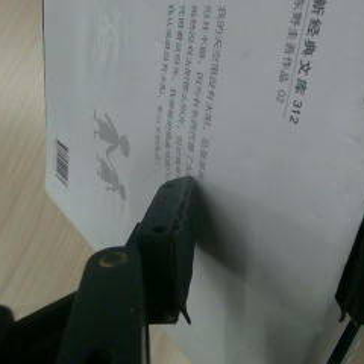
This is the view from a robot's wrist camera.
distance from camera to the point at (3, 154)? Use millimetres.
338 mm
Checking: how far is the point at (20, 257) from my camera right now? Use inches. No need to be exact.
11 in
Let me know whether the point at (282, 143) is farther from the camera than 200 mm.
no
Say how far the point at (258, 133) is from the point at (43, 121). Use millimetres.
286 mm
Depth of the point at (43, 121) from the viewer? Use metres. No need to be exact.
0.33 m
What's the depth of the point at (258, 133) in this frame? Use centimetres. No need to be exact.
8 cm
